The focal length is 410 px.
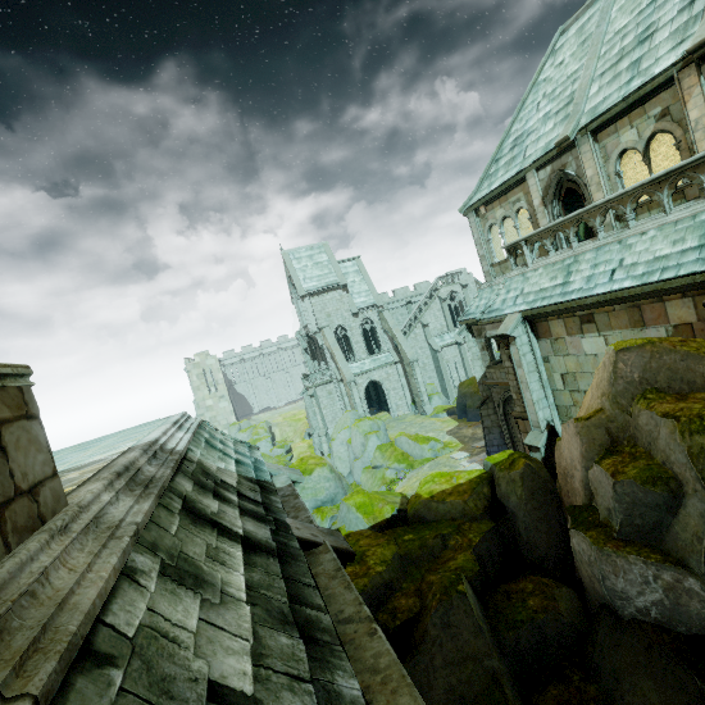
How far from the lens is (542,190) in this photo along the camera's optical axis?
55.8 feet

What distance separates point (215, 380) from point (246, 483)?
59.7 metres

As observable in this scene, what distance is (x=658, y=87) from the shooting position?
1233 centimetres

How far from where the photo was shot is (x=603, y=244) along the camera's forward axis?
12.6 metres

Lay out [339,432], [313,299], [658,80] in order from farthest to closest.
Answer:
[313,299] → [339,432] → [658,80]

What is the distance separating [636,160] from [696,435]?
23.9m

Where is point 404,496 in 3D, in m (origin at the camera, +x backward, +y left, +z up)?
(-14.14, -1.76, -4.96)

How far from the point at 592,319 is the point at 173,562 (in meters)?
13.4

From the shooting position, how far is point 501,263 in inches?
809

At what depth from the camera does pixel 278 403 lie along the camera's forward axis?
77754 millimetres

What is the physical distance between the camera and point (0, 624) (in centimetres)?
151

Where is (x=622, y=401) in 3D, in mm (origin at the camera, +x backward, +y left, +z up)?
(-9528, -6099, -1122)

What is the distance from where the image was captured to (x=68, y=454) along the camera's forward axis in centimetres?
705

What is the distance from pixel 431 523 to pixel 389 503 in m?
1.43

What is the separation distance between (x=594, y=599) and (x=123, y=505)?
10499 millimetres

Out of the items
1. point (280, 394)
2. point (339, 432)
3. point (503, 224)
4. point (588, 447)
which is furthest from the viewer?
point (280, 394)

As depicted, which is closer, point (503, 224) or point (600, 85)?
point (600, 85)

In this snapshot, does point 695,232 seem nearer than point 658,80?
Yes

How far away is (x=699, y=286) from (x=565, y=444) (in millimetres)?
4803

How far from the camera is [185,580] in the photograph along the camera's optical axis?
265 centimetres

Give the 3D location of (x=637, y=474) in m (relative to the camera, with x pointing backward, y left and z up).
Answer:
(-8.20, -5.54, -2.39)

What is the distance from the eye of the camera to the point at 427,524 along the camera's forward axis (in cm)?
1222
